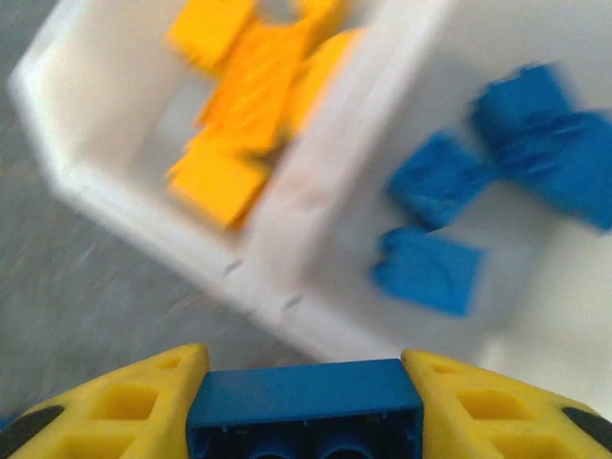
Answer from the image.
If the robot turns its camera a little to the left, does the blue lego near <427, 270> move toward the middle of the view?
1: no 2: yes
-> 1
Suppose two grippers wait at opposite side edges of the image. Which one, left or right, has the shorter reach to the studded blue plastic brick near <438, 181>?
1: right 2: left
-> 1
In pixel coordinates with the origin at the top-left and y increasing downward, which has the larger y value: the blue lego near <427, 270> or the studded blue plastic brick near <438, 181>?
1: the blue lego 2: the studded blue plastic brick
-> 1
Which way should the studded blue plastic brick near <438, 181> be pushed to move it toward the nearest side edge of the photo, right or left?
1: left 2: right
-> 2
